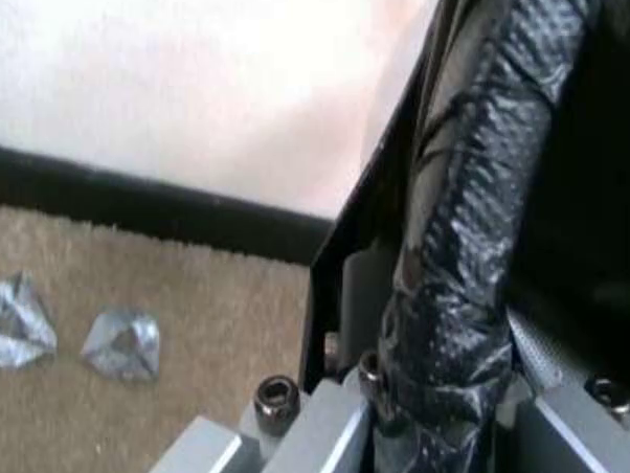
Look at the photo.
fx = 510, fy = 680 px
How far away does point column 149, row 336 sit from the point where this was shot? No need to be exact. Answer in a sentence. In this image, the depth of point column 149, row 336 is roughly 45 centimeters.
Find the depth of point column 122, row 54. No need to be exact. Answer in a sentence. Seen from the camera, point column 122, row 54 lies at a depth of 37 centimeters.
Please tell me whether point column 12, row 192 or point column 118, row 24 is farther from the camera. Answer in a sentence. In terms of distance to the camera, between point column 12, row 192 and point column 118, row 24 the larger belongs to point column 12, row 192.
